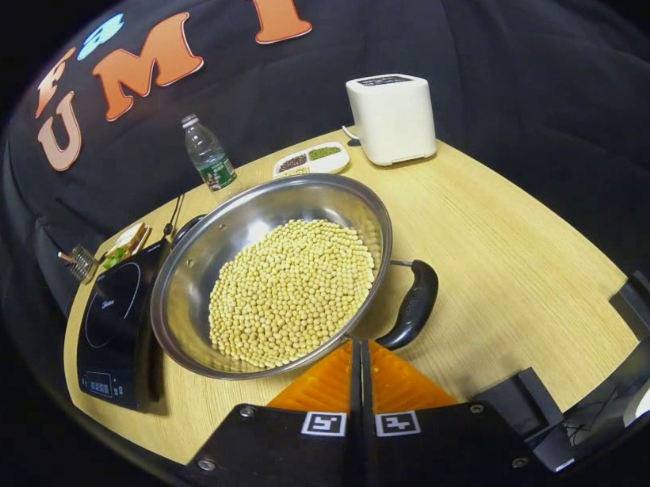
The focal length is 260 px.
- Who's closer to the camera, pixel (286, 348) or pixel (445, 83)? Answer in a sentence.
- For pixel (286, 348) versus pixel (445, 83), closer to the camera is pixel (286, 348).
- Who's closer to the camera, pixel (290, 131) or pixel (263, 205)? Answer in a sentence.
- For pixel (290, 131) versus pixel (263, 205), closer to the camera is pixel (263, 205).
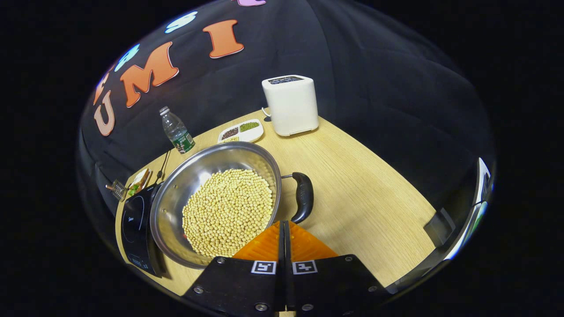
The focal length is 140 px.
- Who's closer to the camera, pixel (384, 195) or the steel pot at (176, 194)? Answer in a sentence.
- For pixel (384, 195) versus the steel pot at (176, 194), closer to the camera is pixel (384, 195).
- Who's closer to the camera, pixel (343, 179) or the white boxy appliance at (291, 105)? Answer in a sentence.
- For pixel (343, 179) versus the white boxy appliance at (291, 105), closer to the camera is pixel (343, 179).
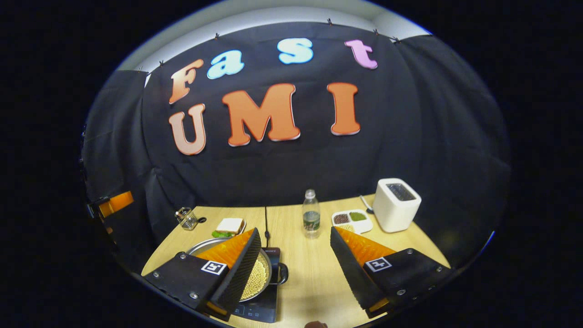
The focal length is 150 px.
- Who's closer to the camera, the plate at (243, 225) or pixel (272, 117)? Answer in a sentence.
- For the plate at (243, 225) versus pixel (272, 117), closer to the camera is the plate at (243, 225).
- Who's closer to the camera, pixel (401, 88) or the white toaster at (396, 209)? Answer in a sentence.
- For pixel (401, 88) versus the white toaster at (396, 209), closer to the camera is the white toaster at (396, 209).
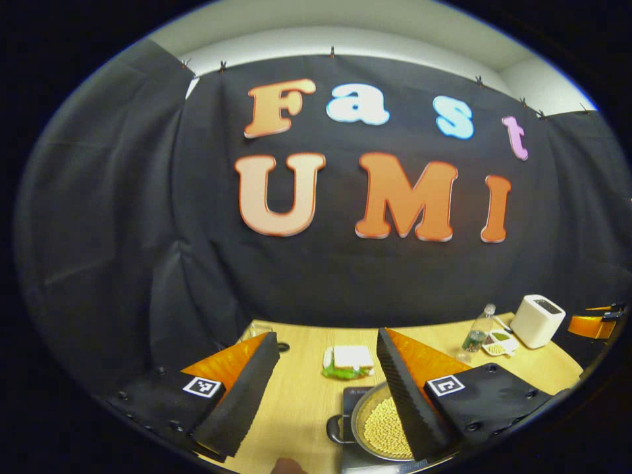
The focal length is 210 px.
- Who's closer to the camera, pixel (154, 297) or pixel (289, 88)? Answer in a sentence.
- For pixel (154, 297) versus pixel (289, 88), closer to the camera is pixel (154, 297).
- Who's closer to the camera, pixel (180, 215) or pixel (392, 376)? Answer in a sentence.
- For pixel (180, 215) versus pixel (392, 376), closer to the camera is pixel (392, 376).
